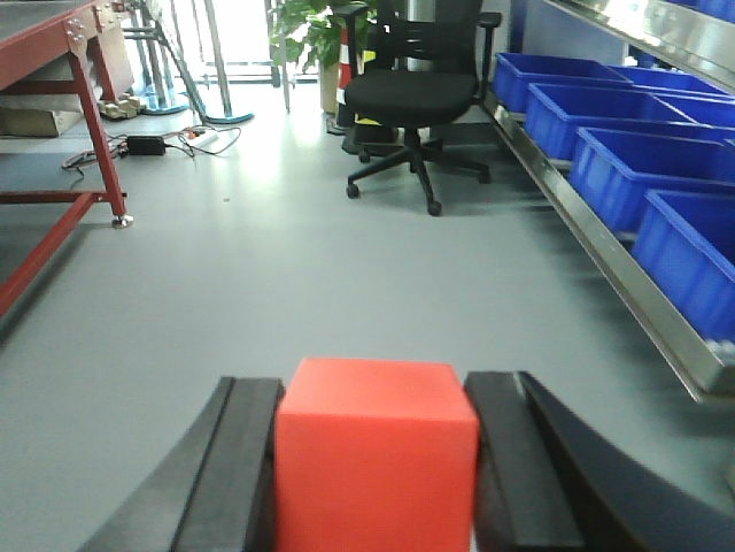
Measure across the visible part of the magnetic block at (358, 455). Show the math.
Real size ≈ 3.2 cm
Edge pixels: (276, 455), (476, 455)
Apparent size = 476 - 276 = 200 px
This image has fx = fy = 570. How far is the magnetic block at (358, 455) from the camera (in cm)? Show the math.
Distance from the camera = focal length · real size / apparent size = 570 · 3.2 / 200 = 9.1 cm
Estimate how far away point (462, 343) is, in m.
1.63
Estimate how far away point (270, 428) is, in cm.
9.3
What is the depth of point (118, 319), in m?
1.75
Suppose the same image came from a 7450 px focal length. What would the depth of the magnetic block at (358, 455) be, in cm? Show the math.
Distance from the camera = focal length · real size / apparent size = 7450 · 3.2 / 200 = 119.2 cm
